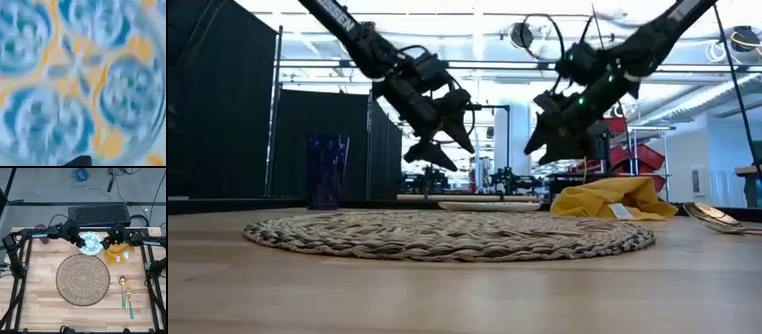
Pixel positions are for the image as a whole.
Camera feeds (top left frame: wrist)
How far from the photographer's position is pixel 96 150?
0.617ft

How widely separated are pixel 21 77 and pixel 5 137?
0.124ft

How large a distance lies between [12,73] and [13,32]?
1.04 inches

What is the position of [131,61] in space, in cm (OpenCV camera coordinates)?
(3.6, -1.6, 22.1)

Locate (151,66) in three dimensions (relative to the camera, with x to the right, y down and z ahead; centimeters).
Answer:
(5.4, -1.3, 22.6)

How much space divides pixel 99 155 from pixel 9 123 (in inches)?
2.26

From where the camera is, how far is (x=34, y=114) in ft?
0.603

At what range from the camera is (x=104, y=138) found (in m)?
0.193

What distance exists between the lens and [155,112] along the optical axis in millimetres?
213

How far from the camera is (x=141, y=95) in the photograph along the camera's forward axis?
0.214 meters

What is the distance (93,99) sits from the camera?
20.1 cm

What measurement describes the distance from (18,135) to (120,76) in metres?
0.082

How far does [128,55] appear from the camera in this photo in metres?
0.222

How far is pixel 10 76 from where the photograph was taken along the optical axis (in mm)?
187
